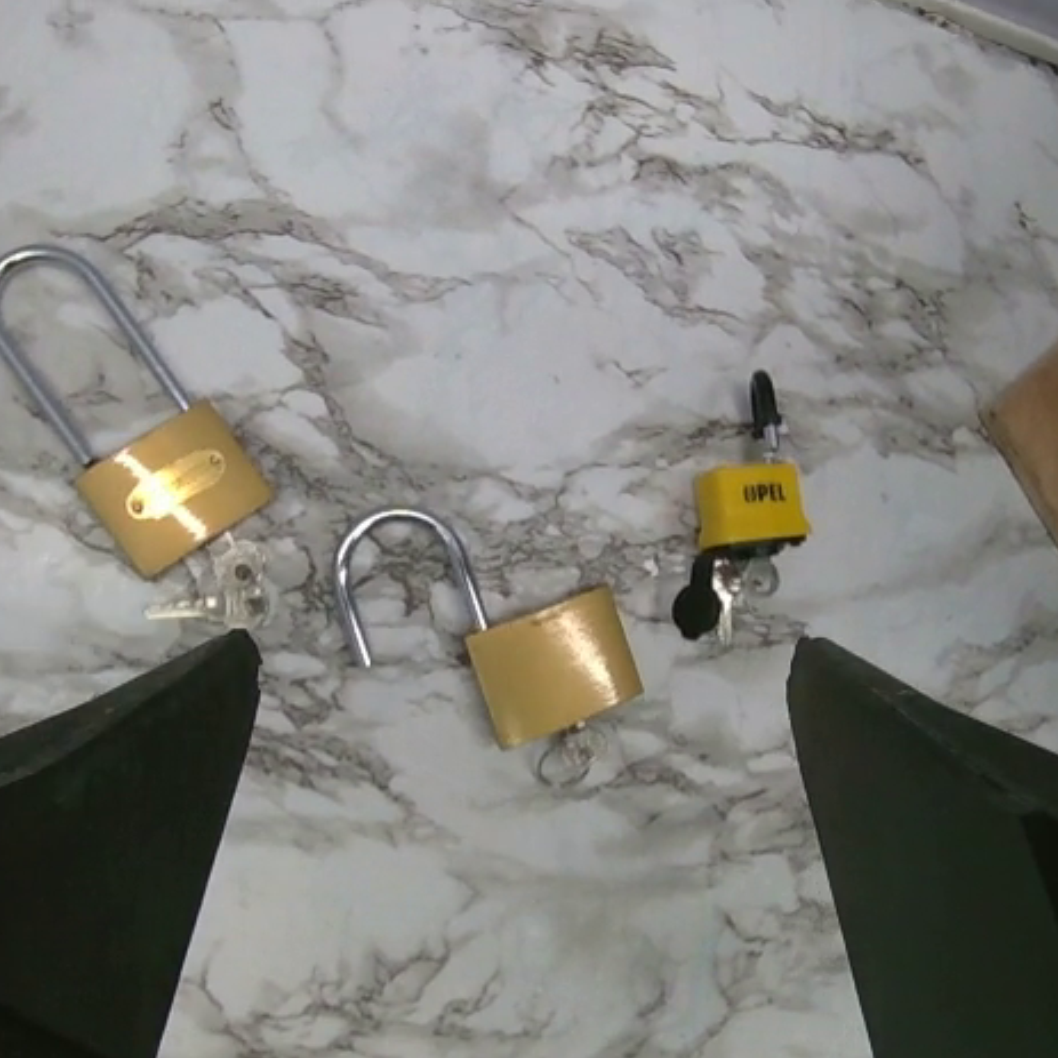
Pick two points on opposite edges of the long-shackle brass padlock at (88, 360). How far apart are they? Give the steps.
Real size: about 12.7 cm
Endpoints: (14, 249), (208, 540)
Apparent size = sqrt((208 - 14)^2 + (540 - 249)^2) = 350 px
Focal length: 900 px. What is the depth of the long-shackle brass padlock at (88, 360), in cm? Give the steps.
Distance from the camera = focal length * real size / apparent size = 900 * 12.7 / 350 = 32.7 cm
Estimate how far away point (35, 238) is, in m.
0.331
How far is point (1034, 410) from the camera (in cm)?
45.8
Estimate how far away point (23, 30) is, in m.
0.332
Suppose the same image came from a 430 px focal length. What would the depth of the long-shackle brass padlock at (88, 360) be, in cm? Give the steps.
Distance from the camera = focal length * real size / apparent size = 430 * 12.7 / 350 = 15.6 cm
